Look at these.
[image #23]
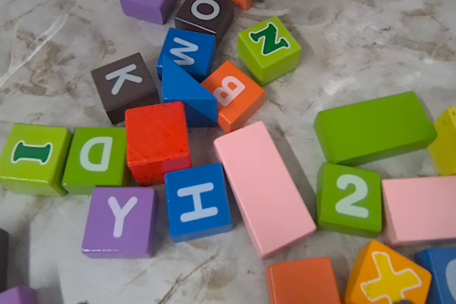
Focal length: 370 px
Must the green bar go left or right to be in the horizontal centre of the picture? Left.
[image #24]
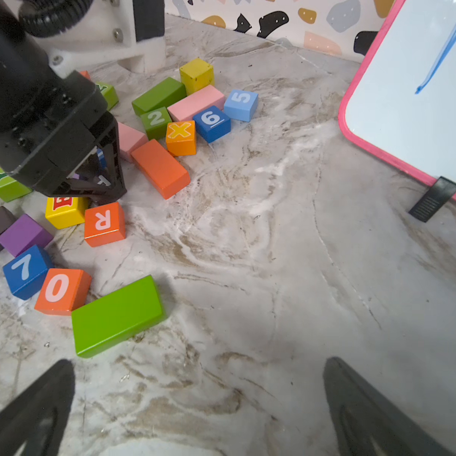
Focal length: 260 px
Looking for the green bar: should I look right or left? Left.
